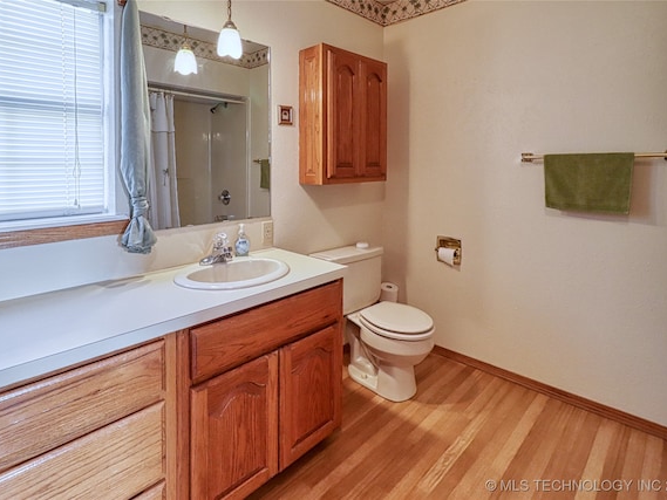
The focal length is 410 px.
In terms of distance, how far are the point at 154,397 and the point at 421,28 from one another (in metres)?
2.57

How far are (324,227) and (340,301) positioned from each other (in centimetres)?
83

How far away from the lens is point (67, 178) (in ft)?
4.88

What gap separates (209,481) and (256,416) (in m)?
0.24

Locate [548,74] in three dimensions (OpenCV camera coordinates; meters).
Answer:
(1.11, -0.91, 2.15)

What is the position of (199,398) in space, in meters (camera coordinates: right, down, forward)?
(-0.41, 0.46, 1.26)

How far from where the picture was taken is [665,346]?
6.36 feet

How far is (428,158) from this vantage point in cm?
268

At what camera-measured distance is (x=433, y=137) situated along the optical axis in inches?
104

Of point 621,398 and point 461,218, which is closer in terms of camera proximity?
point 621,398

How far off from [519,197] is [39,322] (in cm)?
225

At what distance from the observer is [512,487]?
1.67 metres

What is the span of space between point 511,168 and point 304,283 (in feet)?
4.79

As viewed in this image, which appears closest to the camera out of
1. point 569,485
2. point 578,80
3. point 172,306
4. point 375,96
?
point 172,306

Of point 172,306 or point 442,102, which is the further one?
point 442,102

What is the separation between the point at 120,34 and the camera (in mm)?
1517

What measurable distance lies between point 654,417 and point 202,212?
7.73 ft

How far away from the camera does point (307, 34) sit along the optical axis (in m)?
2.28

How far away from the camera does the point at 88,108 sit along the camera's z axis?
1514 millimetres

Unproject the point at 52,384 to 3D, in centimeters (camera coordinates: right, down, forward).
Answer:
(-66, 31, 94)

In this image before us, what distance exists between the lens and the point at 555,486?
66.1 inches

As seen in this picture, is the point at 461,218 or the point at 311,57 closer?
the point at 311,57

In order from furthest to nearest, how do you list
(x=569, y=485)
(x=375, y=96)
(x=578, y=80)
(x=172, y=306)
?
(x=375, y=96)
(x=578, y=80)
(x=569, y=485)
(x=172, y=306)
